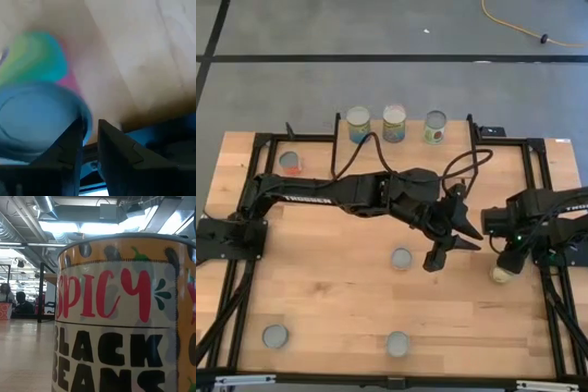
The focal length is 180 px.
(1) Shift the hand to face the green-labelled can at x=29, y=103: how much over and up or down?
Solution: Left by 3.9 centimeters, up by 1.4 centimeters
